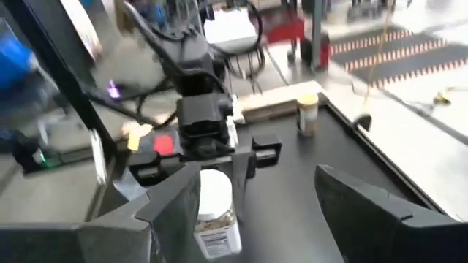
Estimate the white-lidded spice jar near x=308, y=101's real width, not how big it looks in the image. (Unit: cm) Round it. 6 cm
Estimate the true distance between the lid near x=216, y=187 and the white-lidded spice jar near x=308, y=101. (Unit: cm) Round it. 52 cm
The lid near x=216, y=187 or the white-lidded spice jar near x=308, y=101, farther from camera? The white-lidded spice jar
What's your best estimate of how long the white-lidded spice jar near x=308, y=101 is (cm)? Round it. 12 cm
